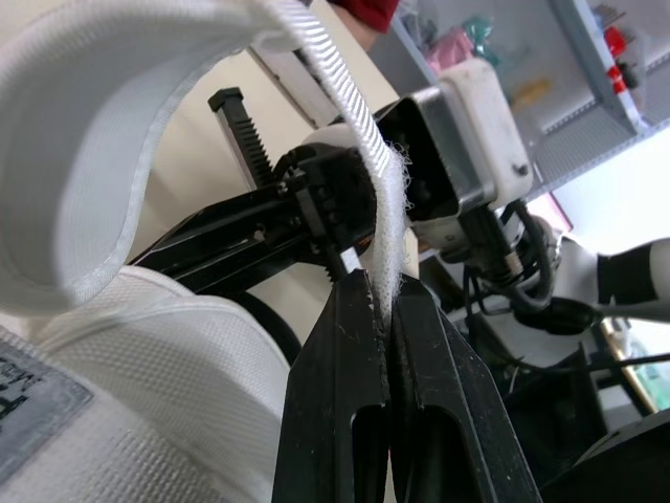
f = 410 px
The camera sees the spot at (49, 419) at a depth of 2.7 inches.
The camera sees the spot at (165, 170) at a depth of 7.5 inches.
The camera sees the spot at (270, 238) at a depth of 6.0 inches.
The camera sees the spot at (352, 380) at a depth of 2.4 inches.
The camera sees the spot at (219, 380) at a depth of 4.0 inches.
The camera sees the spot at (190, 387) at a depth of 3.8 inches.
